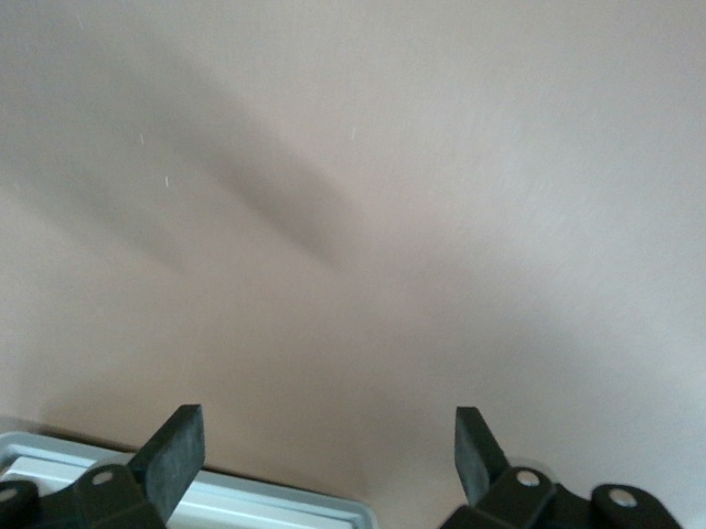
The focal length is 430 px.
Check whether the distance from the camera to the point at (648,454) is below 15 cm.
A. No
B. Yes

A

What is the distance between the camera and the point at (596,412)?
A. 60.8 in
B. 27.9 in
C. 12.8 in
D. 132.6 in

C

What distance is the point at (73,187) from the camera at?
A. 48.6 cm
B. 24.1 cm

B

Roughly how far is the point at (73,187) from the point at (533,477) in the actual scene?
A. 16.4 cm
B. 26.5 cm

B

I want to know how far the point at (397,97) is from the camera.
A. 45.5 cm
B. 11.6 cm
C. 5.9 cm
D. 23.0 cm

D

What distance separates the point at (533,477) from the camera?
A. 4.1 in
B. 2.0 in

A

